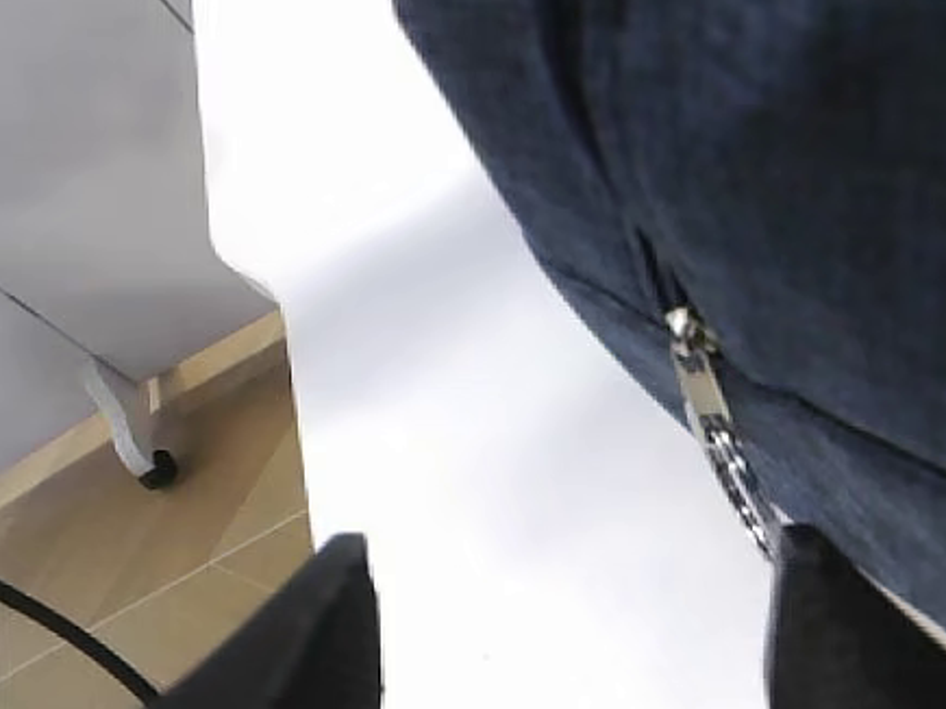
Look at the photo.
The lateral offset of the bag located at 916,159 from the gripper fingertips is 2.4 cm to the right.
